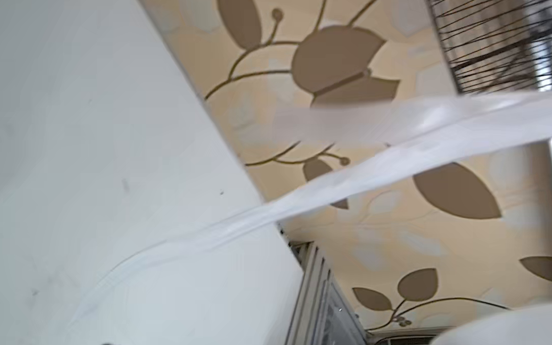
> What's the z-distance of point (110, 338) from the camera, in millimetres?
301 mm
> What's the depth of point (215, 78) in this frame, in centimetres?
54 cm
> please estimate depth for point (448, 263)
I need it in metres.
0.60 m
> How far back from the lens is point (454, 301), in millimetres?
642 mm
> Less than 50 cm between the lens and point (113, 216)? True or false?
true
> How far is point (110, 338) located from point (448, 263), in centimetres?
54 cm
